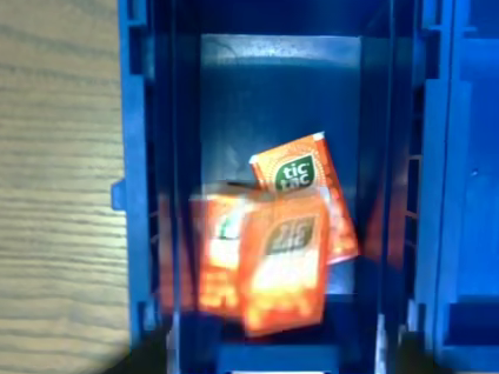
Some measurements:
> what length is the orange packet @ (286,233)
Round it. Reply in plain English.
My estimate is 6 centimetres.
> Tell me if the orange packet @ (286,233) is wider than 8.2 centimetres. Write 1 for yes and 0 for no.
0
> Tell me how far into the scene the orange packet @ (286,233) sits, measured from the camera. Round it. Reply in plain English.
That's 15 centimetres.
